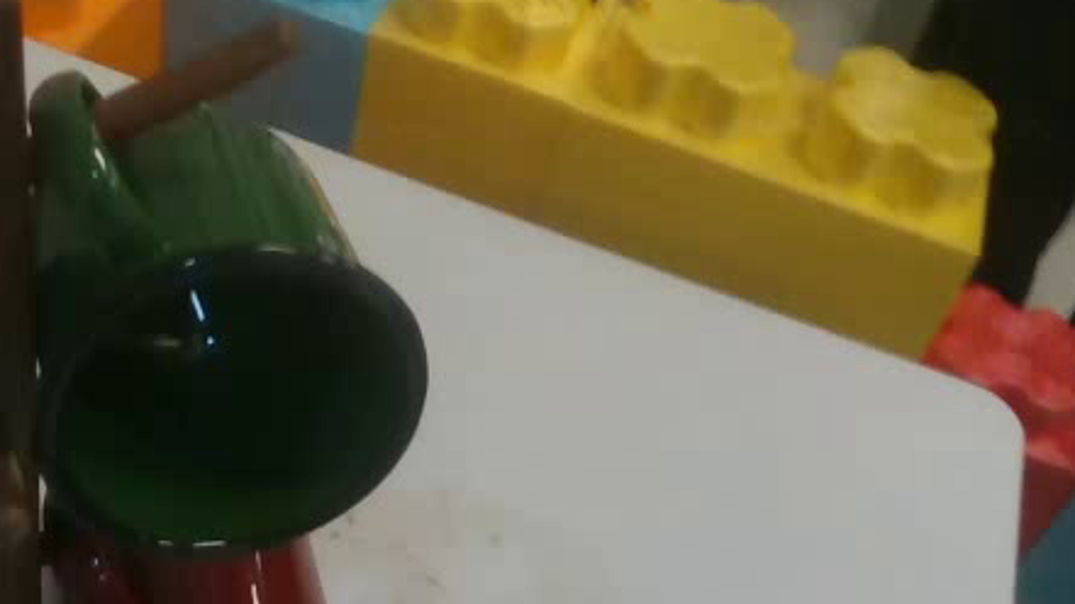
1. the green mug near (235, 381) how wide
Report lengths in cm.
8.1 centimetres
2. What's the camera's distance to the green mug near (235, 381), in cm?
38.8 centimetres
